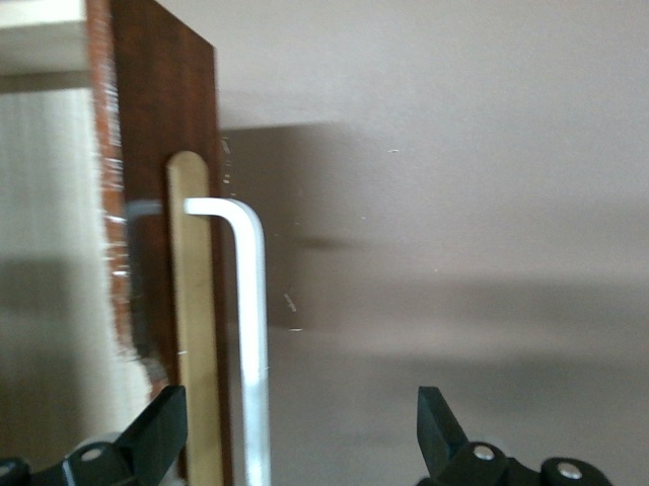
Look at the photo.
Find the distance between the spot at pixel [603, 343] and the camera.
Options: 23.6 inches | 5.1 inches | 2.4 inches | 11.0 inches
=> 11.0 inches
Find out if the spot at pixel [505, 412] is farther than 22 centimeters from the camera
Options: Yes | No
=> Yes
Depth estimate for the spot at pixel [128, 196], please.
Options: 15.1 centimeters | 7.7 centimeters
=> 15.1 centimeters
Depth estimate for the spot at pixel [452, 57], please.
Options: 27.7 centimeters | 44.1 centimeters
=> 27.7 centimeters
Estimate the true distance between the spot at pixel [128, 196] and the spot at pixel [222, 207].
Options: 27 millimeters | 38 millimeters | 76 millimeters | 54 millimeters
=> 38 millimeters
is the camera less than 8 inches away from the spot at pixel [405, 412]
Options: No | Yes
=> No
